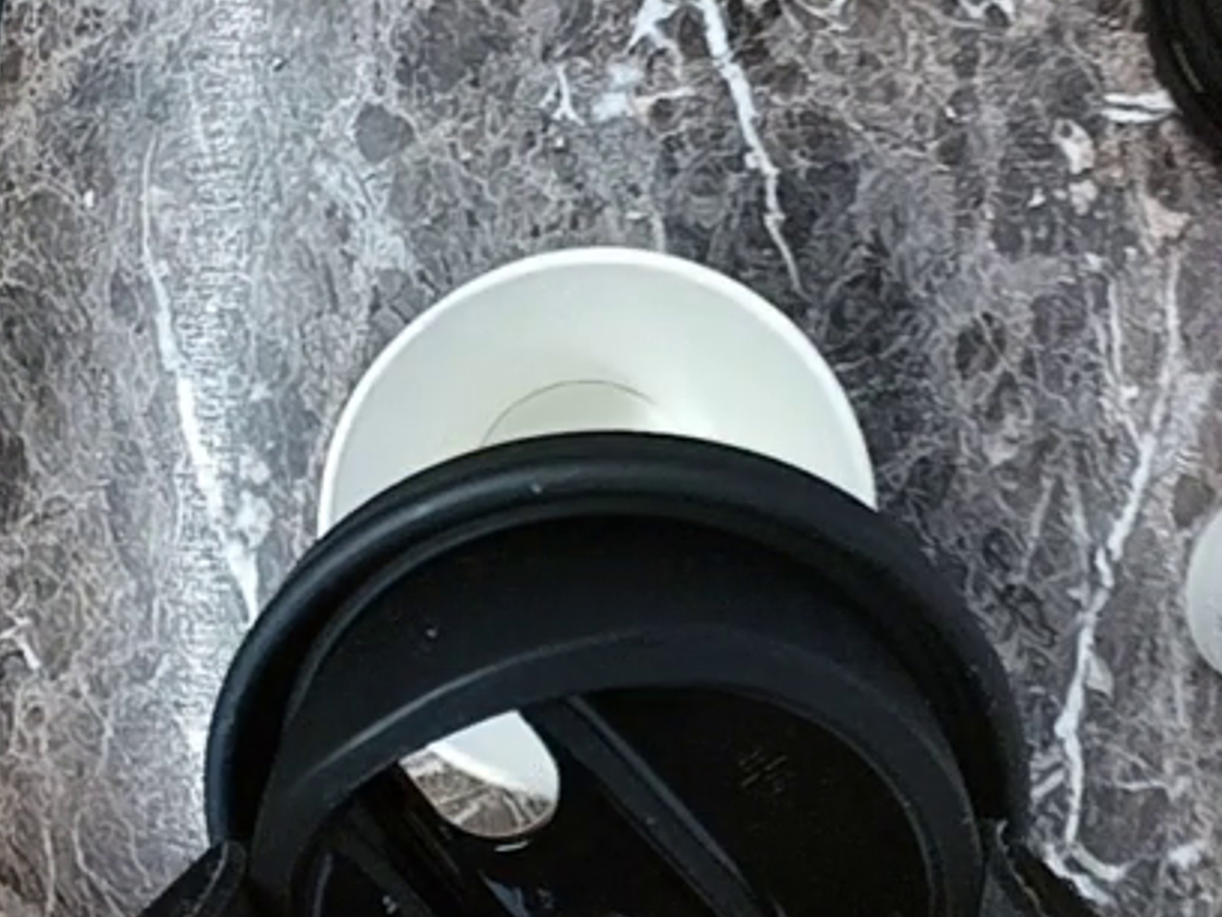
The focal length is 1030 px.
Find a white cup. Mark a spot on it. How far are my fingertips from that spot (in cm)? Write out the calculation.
Where the fingertips would meet: at (614, 903), depth ≈ 9.4 cm
White cup: at (600, 337), depth ≈ 16.5 cm
Forward = object depth − fingertip depth = 16.5 − 9.4 = 7.1 cm
Right of the fingertips ≈ -0.2 cm
Down from the fingertips ≈ -5.9 cm
Straight-line distance = √(forward² + right² + down²) = √(7.1² + (-0.2)² + (-5.9)²) = 9.2 cm
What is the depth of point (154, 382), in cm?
26.4
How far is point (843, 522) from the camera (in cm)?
9.2
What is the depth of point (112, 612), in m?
0.259
